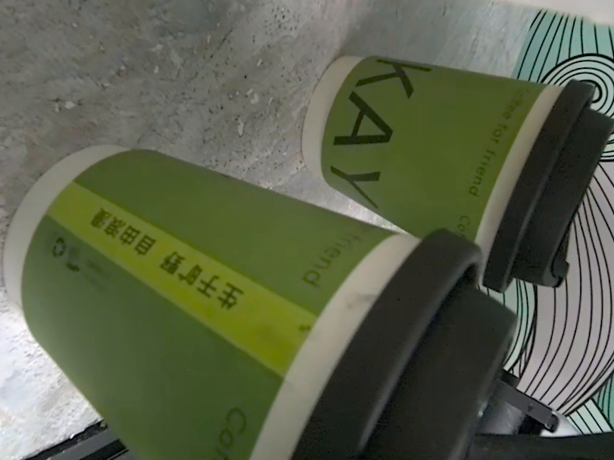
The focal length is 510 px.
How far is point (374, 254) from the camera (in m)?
0.10
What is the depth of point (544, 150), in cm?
19.8
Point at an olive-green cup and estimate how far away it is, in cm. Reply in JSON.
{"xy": [233, 315], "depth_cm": 9.9}
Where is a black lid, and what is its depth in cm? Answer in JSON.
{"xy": [531, 243], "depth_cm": 20.3}
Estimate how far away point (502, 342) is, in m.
0.10
